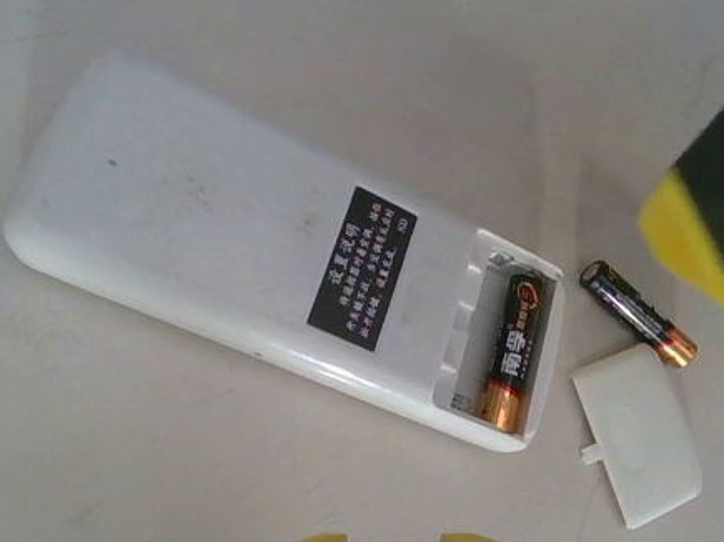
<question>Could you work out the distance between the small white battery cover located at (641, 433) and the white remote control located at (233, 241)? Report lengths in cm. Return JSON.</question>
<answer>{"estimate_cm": 12.9}</answer>
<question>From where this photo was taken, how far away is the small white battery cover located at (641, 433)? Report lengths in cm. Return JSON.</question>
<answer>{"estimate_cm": 19.1}</answer>
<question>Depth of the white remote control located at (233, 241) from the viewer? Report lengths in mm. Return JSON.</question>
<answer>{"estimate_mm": 142}</answer>
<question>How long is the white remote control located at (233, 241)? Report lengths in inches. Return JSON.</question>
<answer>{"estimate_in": 5.2}</answer>
